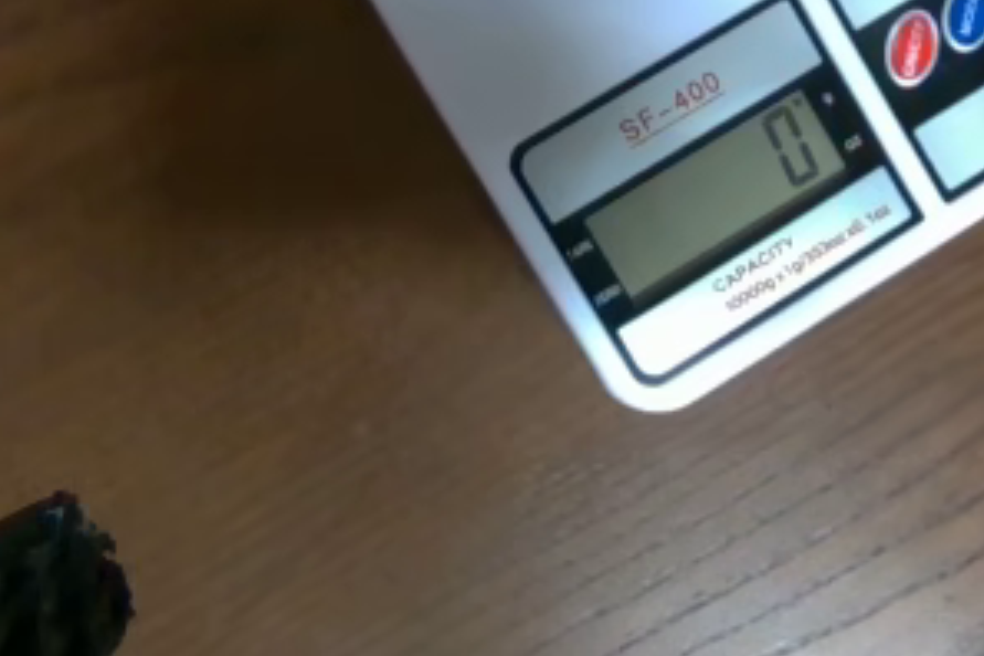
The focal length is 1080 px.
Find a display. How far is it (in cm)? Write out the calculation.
Pixel: (747, 177)
Edges: (606, 260), (822, 130)
Apparent span = sqrt((822 - 606)^2 + (260 - 130)^2) = 252 px
Real span ≈ 5.1 cm
Depth = focal length * real span / apparent span = 1080 * 5.1 / 252 = 21.9 cm
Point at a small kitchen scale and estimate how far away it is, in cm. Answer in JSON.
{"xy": [776, 28], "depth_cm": 21.7}
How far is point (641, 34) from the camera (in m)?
0.214
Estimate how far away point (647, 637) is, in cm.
22.3
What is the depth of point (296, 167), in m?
0.230
